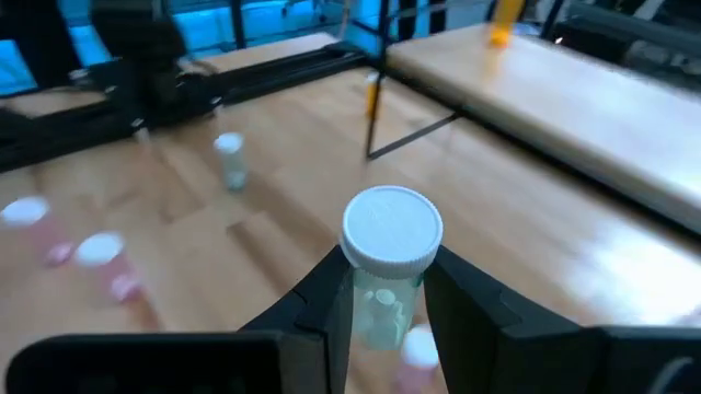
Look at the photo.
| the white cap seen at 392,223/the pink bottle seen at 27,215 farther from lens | pink bottle |
